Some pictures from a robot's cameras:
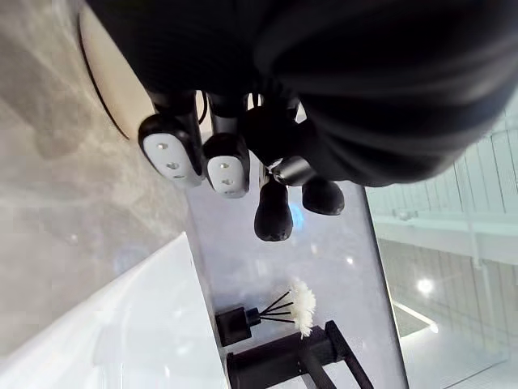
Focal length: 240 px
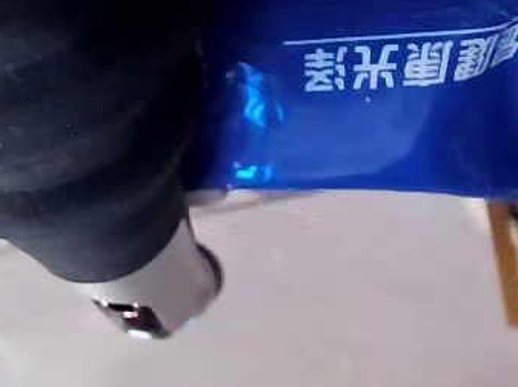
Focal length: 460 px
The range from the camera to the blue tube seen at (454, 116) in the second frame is nine centimetres.
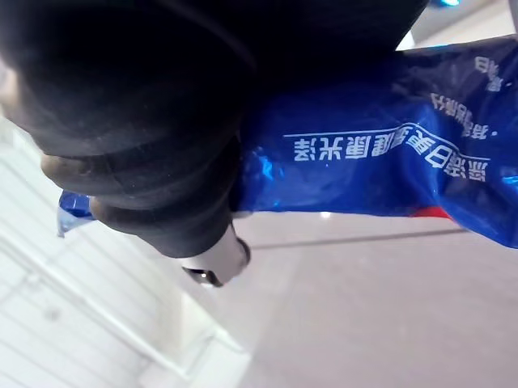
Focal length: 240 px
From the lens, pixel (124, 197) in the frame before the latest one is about eight centimetres away.
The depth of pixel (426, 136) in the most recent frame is nine centimetres.
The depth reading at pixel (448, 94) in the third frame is eight centimetres.
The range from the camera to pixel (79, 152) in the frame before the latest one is seven centimetres.
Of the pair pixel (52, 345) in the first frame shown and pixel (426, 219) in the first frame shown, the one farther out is pixel (426, 219) in the first frame shown.
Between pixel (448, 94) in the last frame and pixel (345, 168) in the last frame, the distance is four centimetres.
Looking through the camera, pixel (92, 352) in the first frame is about nine centimetres away.
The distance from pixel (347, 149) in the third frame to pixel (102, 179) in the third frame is eight centimetres.
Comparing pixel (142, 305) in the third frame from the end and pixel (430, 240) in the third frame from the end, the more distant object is pixel (430, 240) in the third frame from the end.
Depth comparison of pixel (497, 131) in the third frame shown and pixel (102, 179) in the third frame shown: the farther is pixel (497, 131) in the third frame shown.
